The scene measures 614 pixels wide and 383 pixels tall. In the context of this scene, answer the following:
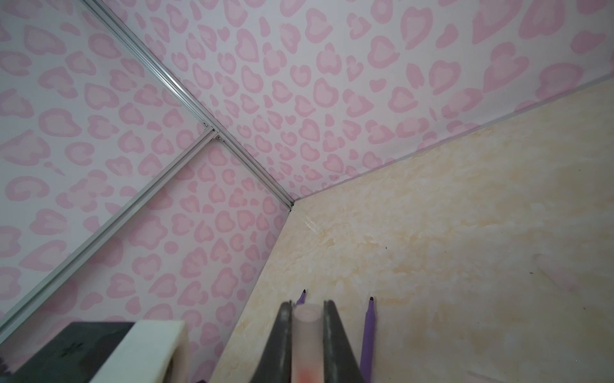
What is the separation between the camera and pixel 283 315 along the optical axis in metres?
0.083

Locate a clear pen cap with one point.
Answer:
(307, 331)

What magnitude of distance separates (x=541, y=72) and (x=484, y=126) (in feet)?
0.364

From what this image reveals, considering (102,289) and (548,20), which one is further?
(102,289)

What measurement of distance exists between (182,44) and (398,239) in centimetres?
76.1

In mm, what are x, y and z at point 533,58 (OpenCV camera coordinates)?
(409, -225, 384)

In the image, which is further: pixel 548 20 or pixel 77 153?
pixel 77 153

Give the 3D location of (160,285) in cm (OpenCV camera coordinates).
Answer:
(-39.2, 23.6, 58.2)

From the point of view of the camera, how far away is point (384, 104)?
1.742 ft

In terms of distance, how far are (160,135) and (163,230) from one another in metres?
0.277

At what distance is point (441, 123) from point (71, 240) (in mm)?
898

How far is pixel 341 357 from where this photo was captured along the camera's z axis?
0.060 m

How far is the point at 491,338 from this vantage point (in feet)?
0.799

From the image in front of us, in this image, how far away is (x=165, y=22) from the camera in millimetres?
601

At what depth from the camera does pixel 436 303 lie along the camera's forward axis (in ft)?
0.991

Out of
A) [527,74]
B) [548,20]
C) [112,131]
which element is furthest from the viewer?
[112,131]

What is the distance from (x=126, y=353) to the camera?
0.256ft

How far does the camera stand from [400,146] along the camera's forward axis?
58.6 cm
